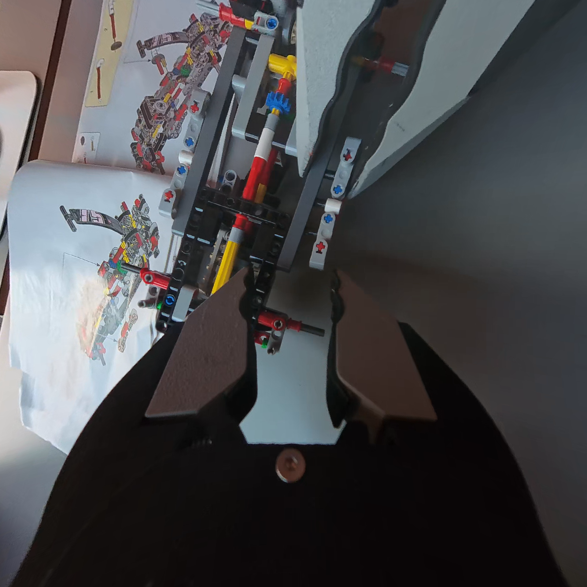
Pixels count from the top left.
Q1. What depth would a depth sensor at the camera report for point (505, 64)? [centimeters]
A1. 8.4 centimeters

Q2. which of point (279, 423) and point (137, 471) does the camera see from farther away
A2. point (279, 423)

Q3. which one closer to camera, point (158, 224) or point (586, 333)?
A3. point (586, 333)

